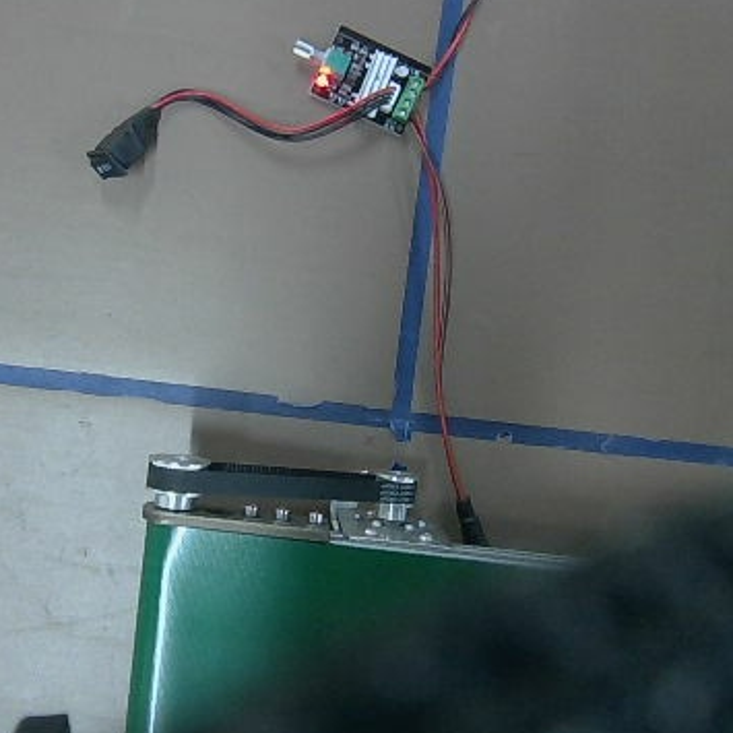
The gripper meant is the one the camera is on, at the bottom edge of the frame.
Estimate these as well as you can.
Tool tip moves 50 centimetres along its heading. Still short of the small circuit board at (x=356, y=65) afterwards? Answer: No.
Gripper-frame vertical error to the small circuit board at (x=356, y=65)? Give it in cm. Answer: 17.7 centimetres up.
